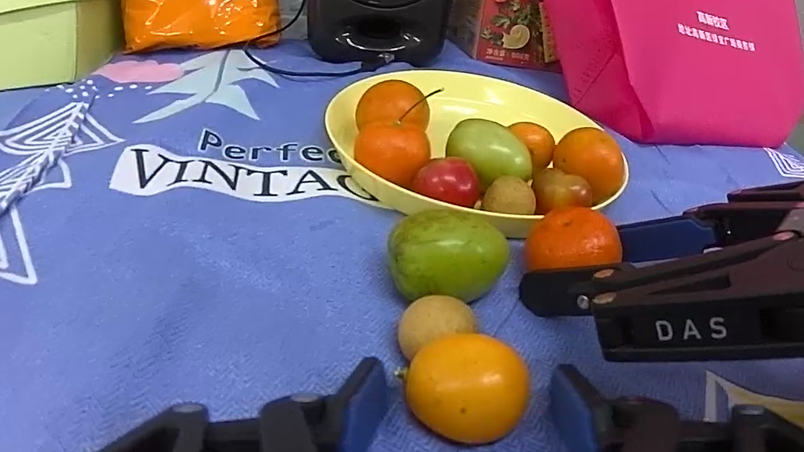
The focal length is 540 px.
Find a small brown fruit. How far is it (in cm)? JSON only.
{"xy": [437, 326], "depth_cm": 16.9}
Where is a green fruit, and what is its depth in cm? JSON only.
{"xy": [448, 254], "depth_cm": 19.4}
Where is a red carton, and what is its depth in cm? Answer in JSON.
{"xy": [505, 0], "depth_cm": 45.2}
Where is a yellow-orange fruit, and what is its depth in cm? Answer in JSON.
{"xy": [465, 386], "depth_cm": 14.3}
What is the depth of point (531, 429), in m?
0.160
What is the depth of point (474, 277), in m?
0.201
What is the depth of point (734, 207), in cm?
20.3
